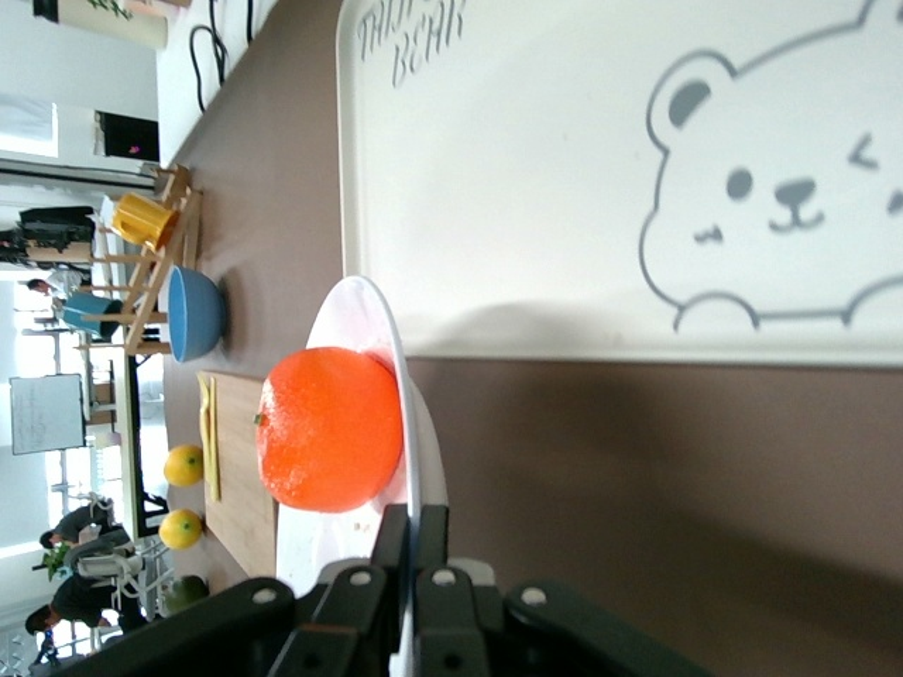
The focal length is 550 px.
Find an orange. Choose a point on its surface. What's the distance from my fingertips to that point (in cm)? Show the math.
Where the fingertips would meet: pixel (419, 539), depth: about 16.4 cm
Orange: pixel (330, 409), depth: about 20.2 cm
Ahead = object depth - fingertip depth = 20.2 - 16.4 = 3.8 cm
Right of the fingertips: about -3.5 cm
Down from the fingertips: about -3.4 cm
Total distance = sqrt(ahead^2 + right^2 + down^2) = sqrt(3.8^2 + (-3.5)^2 + (-3.4)^2) = 6.2 cm
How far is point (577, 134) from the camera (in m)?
0.237
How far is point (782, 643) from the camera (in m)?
0.178
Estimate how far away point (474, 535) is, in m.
0.309
